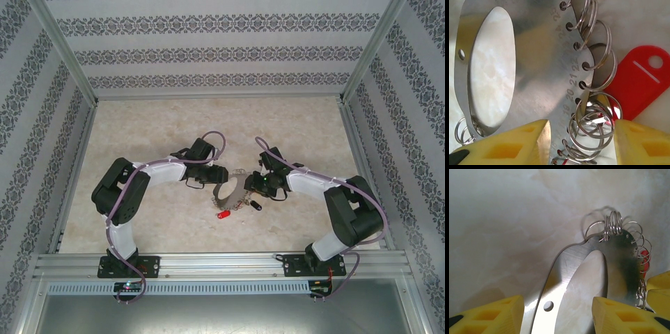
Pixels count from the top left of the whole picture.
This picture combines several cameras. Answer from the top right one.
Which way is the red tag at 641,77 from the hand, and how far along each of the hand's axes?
Roughly 0.026 m to the right, 0.026 m up and 0.005 m forward.
